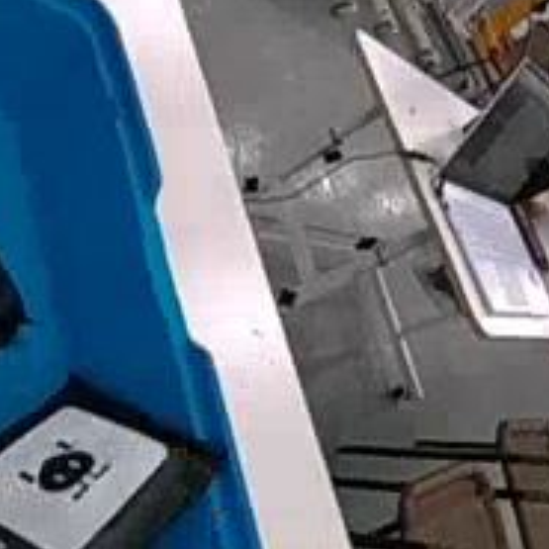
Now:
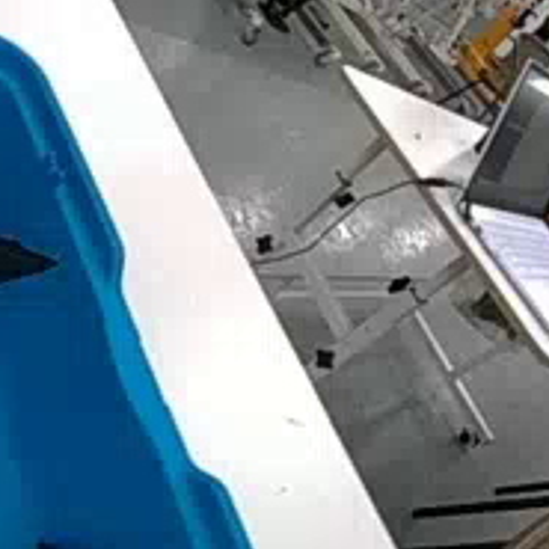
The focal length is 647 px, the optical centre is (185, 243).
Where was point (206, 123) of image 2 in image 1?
[214, 55]
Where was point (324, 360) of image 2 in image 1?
[287, 299]
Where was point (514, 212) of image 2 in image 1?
[484, 195]
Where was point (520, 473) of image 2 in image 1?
[441, 431]
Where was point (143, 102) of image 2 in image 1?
[178, 47]
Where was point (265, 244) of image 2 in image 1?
[252, 185]
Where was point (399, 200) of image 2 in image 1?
[382, 166]
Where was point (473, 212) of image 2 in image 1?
[445, 188]
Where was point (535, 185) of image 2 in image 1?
[508, 174]
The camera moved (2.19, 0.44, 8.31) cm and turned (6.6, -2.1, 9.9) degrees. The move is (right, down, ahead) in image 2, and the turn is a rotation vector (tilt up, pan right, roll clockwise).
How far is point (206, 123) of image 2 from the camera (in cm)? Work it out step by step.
Match in image 1: (214, 55)
Lens distortion: small
Corrected for the turn = (214, 55) rotated by (-6.6, 2.1, -9.9) degrees = (211, 129)
Parallax in y = 129 − 123 = 6 px, too small to triangulate
Estimated depth ≈ 231.7 cm
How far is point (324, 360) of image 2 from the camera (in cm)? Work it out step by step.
Match in image 1: (287, 299)
Lens distortion: small
Corrected for the turn = (287, 299) rotated by (-6.6, 2.1, -9.9) degrees = (328, 354)
Parallax in y = 354 − 360 = -6 px, too small to triangulate
Estimated depth ≈ 120.4 cm
